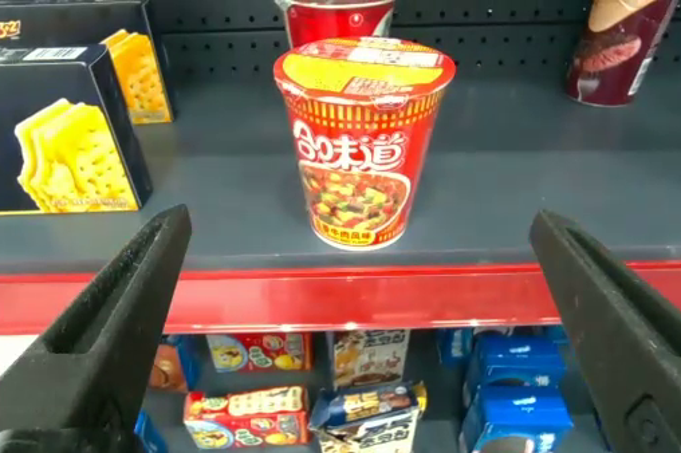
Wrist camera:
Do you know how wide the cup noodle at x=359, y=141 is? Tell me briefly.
The estimated width of the cup noodle at x=359, y=141 is 7 cm.

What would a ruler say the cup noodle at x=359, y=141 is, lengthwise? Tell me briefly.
The longest measurement of the cup noodle at x=359, y=141 is around 11 cm.

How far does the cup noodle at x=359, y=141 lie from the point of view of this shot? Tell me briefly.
From where the picture was taken, the cup noodle at x=359, y=141 is about 20 cm away.

